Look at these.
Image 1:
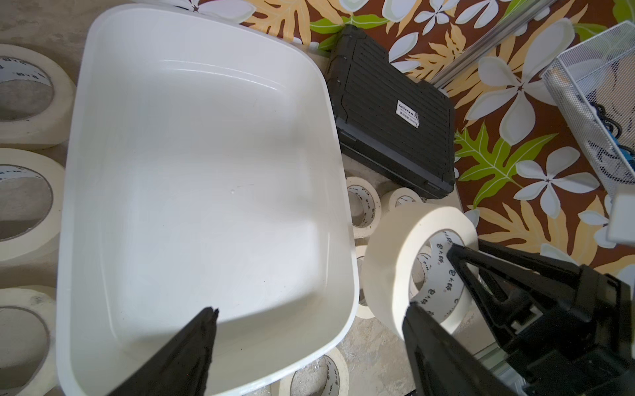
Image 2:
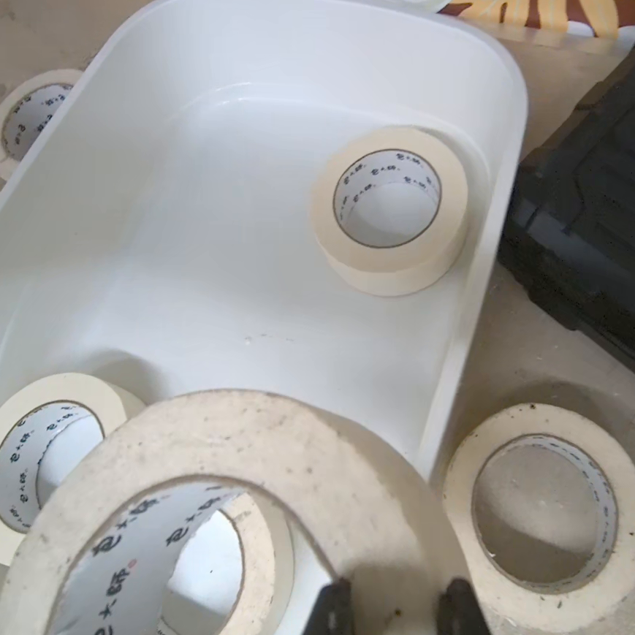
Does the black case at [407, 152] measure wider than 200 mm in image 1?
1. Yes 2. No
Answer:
1
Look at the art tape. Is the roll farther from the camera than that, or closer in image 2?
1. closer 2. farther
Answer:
2
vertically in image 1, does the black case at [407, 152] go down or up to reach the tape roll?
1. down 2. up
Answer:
1
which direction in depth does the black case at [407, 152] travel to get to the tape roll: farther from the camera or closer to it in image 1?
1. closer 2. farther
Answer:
1
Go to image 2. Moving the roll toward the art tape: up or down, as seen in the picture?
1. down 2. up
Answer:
1
